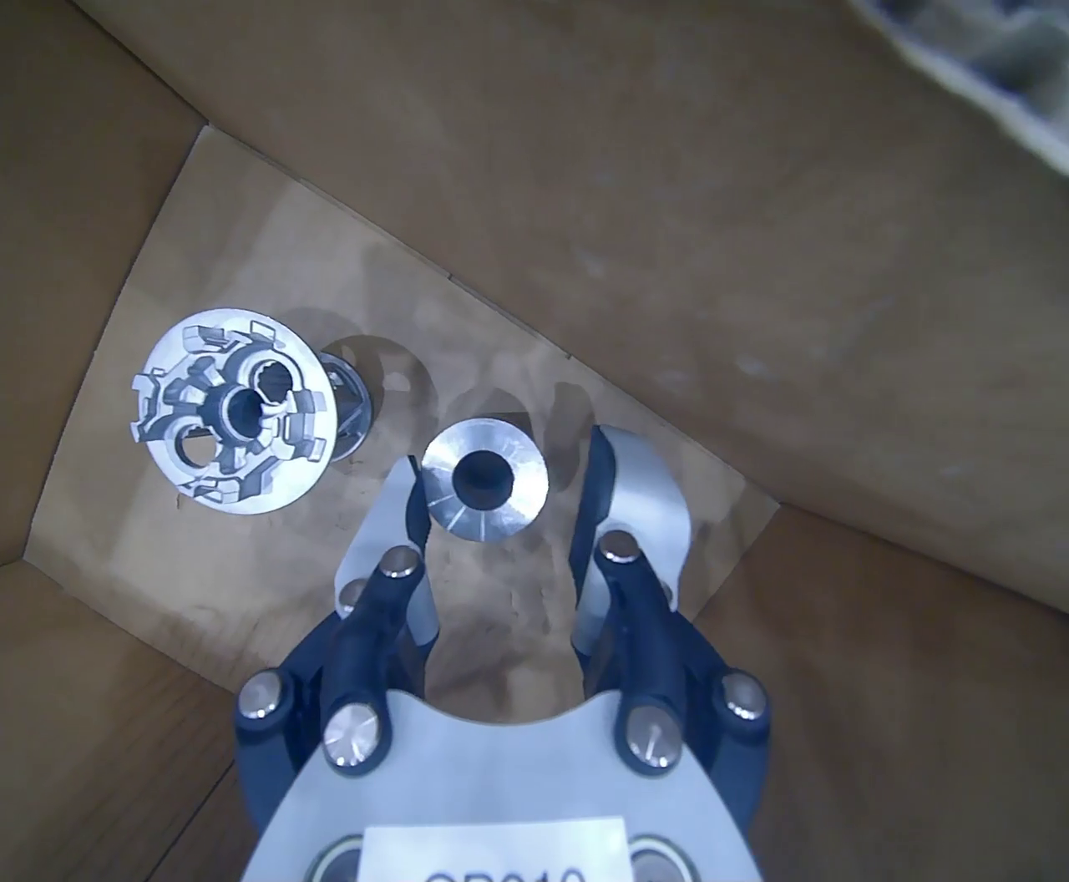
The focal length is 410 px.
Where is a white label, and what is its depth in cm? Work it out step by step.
Location: (588, 849)
Edges: (362, 849), (628, 849)
Apparent span = 628 - 362 = 266 px
Physical span ≈ 3.5 cm
Distance = focal length * physical span / apparent span = 410 * 3.5 / 266 = 5.4 cm
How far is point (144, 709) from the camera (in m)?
0.162
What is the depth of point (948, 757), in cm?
8.3
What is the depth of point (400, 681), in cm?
7.2
